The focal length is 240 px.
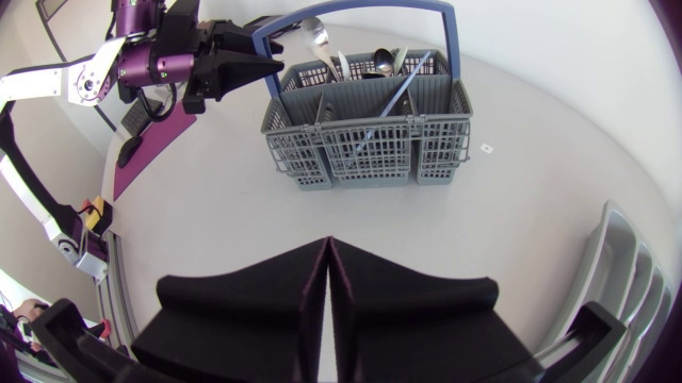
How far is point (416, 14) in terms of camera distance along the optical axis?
1.629 ft

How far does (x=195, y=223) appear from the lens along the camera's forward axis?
13.86 inches

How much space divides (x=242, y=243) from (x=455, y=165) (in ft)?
0.967

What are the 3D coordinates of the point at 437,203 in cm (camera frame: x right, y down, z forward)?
(13.2, 3.1, 28.0)

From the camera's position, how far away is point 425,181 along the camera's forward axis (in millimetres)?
293

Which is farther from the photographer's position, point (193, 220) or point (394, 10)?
point (394, 10)

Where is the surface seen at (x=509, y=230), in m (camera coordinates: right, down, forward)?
(0.217, 0.062, 0.231)

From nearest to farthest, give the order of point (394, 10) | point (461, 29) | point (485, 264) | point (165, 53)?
point (165, 53)
point (485, 264)
point (461, 29)
point (394, 10)

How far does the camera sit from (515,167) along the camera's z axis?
27.6cm

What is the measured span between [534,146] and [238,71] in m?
0.433

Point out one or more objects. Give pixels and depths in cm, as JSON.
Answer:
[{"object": "thin blue stick", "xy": [403, 86], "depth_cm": 26.2}]

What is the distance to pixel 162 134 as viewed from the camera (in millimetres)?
582

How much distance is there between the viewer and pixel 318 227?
30.1 centimetres

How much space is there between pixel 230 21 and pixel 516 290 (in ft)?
1.545

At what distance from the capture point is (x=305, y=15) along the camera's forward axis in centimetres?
21.4

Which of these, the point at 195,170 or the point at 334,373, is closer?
the point at 334,373

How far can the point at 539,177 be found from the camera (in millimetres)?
254

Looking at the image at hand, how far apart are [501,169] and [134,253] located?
0.654 m
